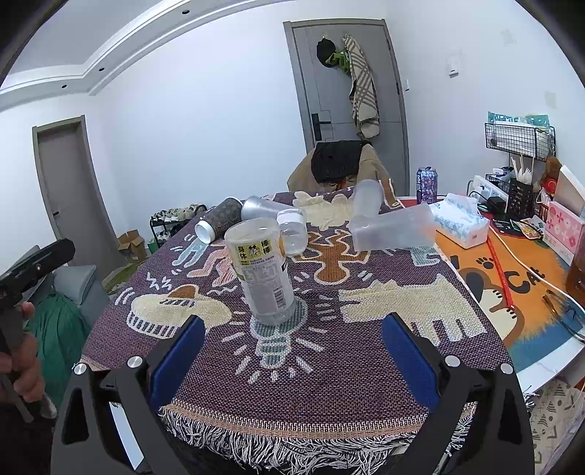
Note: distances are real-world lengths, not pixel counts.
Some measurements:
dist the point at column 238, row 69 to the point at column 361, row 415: 220 cm.
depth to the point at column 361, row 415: 16 cm.
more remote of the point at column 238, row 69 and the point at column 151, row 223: The point at column 151, row 223.
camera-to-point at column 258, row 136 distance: 174 cm.
